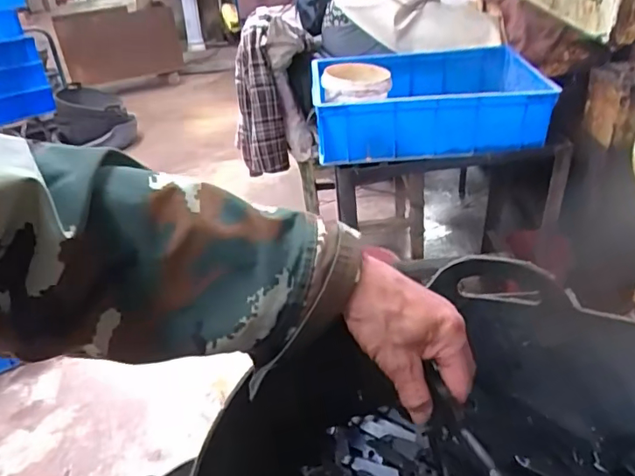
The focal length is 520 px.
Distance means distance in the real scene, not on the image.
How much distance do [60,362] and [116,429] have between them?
1.255 ft

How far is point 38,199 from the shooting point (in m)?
0.273

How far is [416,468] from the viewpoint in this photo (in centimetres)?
46.3

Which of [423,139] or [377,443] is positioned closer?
[377,443]

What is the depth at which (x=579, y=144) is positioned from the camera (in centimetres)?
152.2

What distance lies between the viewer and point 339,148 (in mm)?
1164

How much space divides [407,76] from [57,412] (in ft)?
4.613

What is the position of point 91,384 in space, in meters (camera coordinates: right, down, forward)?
(-0.733, 0.475, 1.671)

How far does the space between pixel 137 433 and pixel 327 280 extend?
1348 mm

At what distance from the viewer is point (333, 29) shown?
147.4 cm

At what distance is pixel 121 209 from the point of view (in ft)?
1.028

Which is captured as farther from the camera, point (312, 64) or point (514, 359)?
point (312, 64)

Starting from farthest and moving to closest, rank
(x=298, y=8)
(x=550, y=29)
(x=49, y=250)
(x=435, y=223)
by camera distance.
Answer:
(x=435, y=223), (x=298, y=8), (x=550, y=29), (x=49, y=250)

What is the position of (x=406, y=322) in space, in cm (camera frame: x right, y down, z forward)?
(6.0, 5.7, 35.1)

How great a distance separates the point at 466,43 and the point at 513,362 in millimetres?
1193

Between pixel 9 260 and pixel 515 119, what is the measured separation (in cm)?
103.6

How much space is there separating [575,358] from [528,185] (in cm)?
154.8

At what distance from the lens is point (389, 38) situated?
143.3 centimetres

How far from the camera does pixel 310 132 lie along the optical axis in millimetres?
1662

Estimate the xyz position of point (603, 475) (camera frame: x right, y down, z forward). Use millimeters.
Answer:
(244, 202, 439)

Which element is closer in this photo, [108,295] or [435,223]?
[108,295]

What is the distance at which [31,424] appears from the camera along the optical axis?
1538 mm

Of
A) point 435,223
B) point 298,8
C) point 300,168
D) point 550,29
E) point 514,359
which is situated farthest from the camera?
point 435,223
